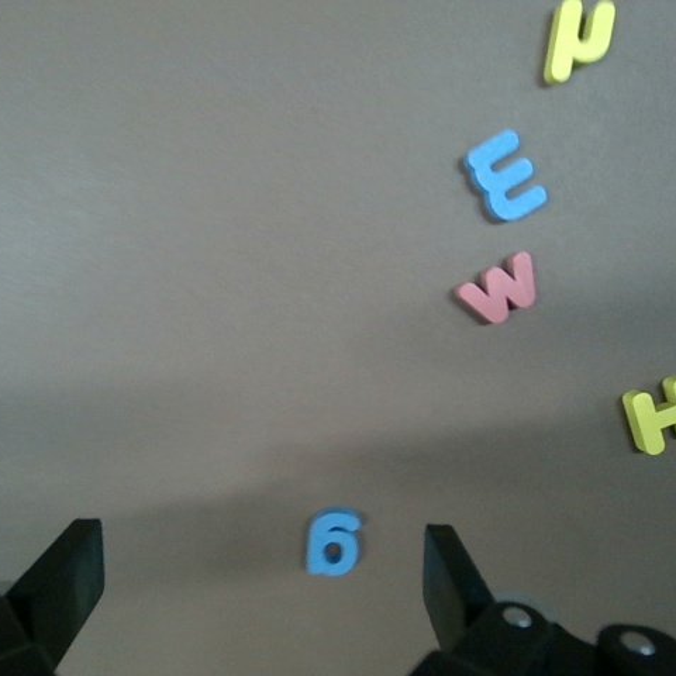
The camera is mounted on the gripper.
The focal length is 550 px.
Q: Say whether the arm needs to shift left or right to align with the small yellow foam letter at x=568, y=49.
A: right
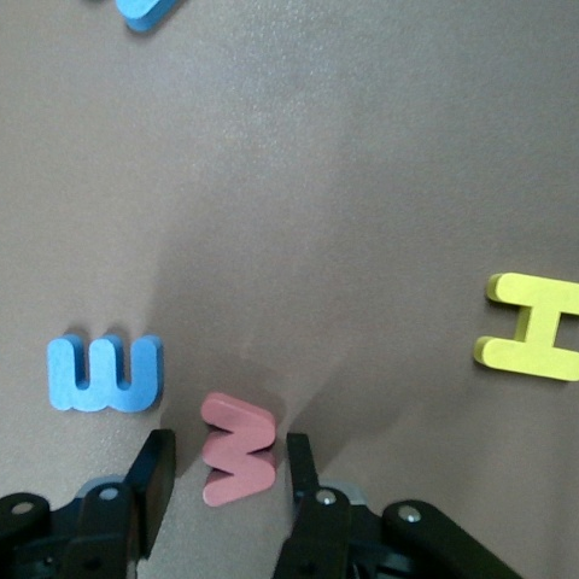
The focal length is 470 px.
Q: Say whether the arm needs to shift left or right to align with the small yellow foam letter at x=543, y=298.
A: right
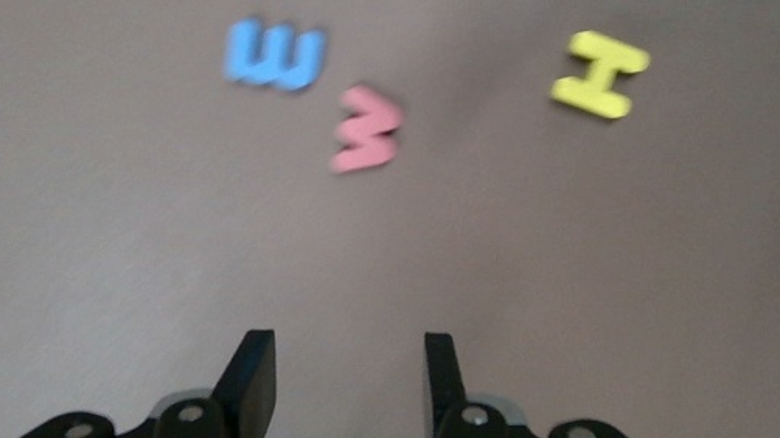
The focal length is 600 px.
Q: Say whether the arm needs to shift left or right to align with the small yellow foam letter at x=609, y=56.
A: right
